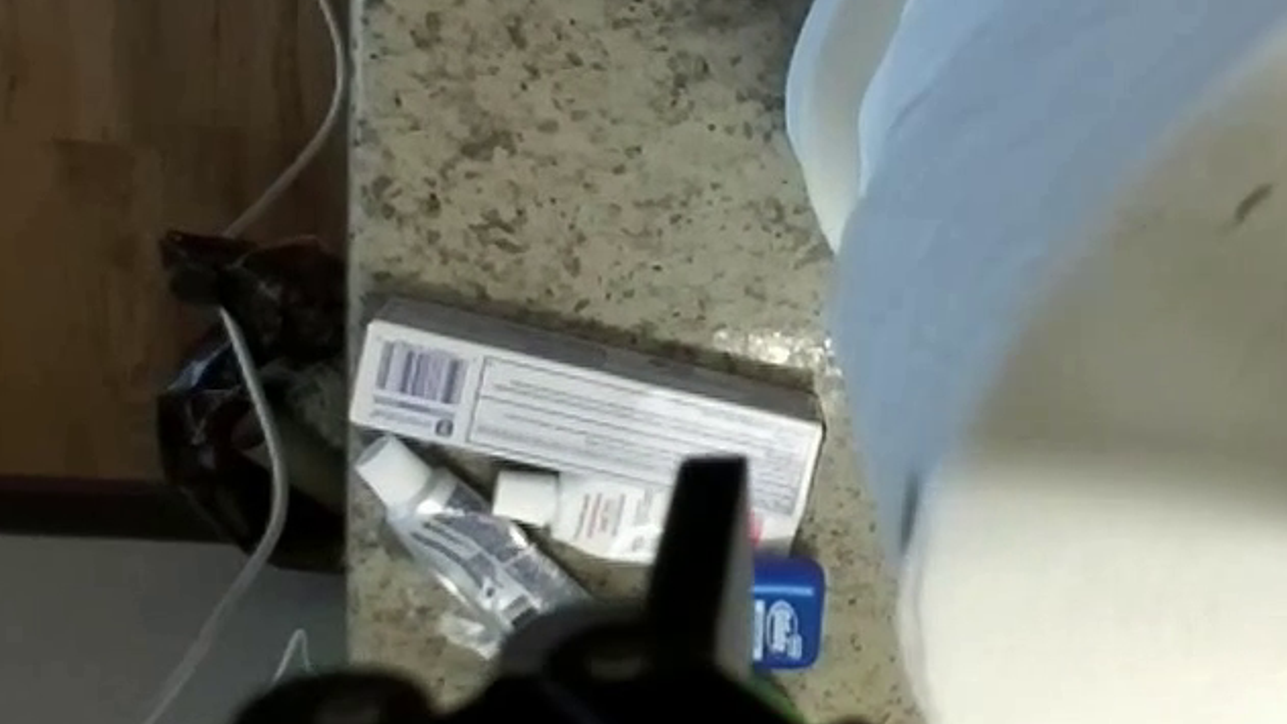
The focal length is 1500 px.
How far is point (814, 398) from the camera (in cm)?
49.3
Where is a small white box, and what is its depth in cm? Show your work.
Position in the image: (512, 392)
Edge pixels: (359, 363), (812, 476)
Span in pixels = sqrt((812 - 359)**2 + (476 - 363)**2) = 467 px
Actual span ~ 14.2 cm
Distance = focal length * actual span / span in pixels = 1500 * 14.2 / 467 = 45.6 cm
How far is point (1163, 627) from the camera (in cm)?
14.8
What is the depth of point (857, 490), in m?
0.509
